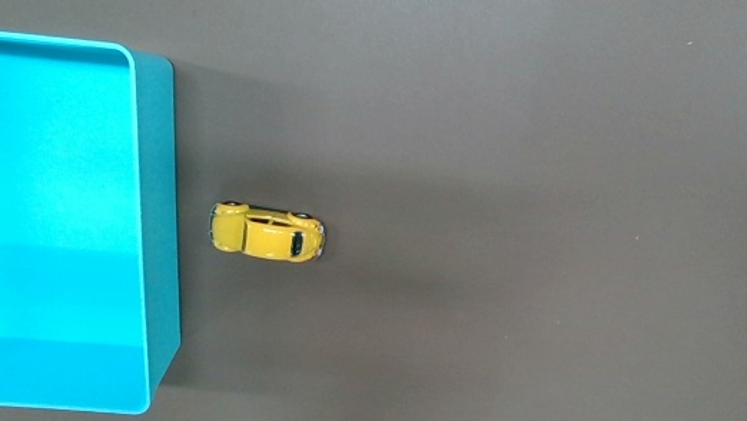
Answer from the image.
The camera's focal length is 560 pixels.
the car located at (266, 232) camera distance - 52.3 centimeters
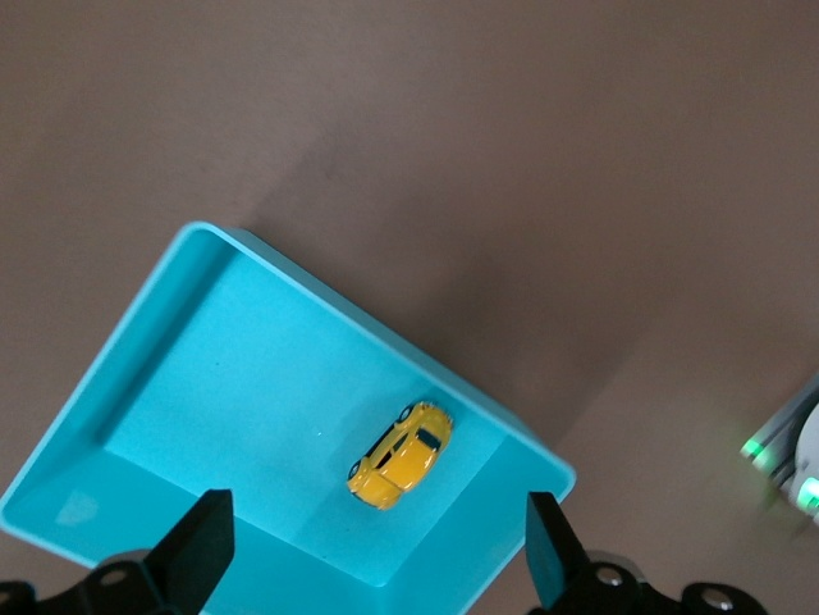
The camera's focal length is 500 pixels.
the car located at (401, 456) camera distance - 40.9 centimeters
